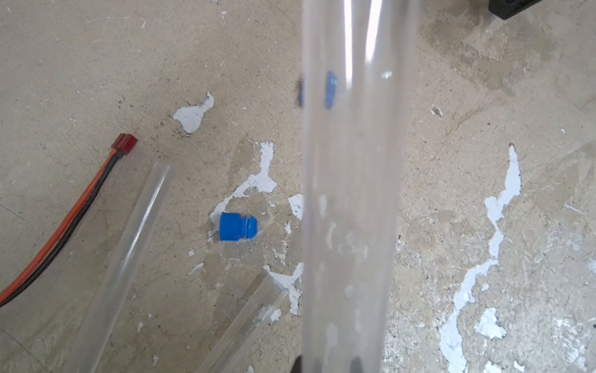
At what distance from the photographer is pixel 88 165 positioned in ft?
0.769

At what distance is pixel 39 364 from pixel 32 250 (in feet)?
0.207

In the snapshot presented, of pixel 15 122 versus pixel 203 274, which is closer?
pixel 203 274

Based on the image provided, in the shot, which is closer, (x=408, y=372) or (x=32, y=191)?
(x=408, y=372)

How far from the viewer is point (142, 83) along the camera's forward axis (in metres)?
0.250

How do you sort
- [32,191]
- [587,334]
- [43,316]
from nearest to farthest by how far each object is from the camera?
1. [587,334]
2. [43,316]
3. [32,191]

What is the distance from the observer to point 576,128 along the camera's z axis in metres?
0.200

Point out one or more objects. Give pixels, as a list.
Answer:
- held tube (348,156)

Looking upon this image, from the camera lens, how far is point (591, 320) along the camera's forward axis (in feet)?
0.543

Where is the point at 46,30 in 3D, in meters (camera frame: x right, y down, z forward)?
(-0.191, -0.112, 0.277)

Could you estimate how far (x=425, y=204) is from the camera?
198 mm

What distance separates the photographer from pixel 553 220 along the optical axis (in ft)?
0.604

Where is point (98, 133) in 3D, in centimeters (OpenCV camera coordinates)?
(-13.4, -3.4, 24.1)

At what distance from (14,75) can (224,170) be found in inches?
6.96

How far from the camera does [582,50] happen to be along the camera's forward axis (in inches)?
8.52

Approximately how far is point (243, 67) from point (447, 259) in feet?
0.611

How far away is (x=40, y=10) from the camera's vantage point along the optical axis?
0.932ft

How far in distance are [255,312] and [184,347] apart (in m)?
0.043
